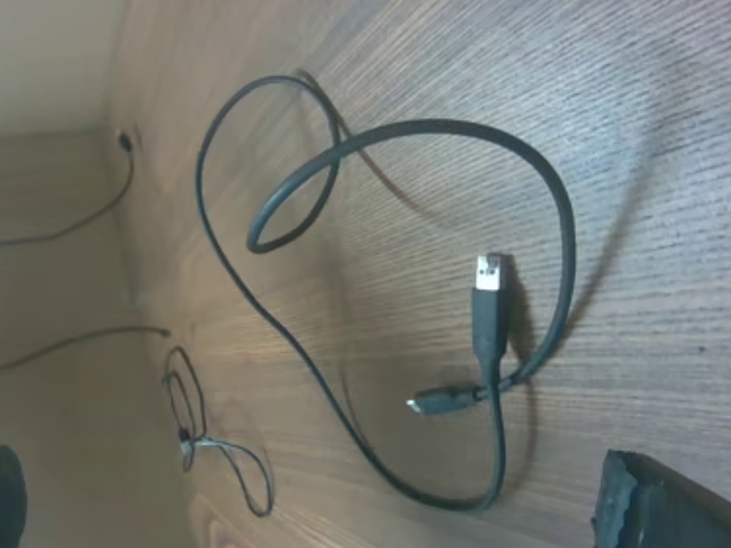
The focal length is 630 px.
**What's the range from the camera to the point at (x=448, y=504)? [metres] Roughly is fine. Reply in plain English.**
Seen from the camera, the point at (x=448, y=504) lies at a depth of 0.31 meters.

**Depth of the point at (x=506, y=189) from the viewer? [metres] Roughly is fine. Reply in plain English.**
From the viewpoint of this photo, the point at (x=506, y=189) is 0.23 meters away.

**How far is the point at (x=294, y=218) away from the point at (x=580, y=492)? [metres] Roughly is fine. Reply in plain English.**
Measured point to point, the point at (x=294, y=218) and the point at (x=580, y=492) are 0.23 meters apart.

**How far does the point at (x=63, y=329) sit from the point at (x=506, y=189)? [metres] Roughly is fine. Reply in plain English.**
The point at (x=506, y=189) and the point at (x=63, y=329) are 0.83 meters apart.

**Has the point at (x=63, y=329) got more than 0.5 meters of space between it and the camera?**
yes

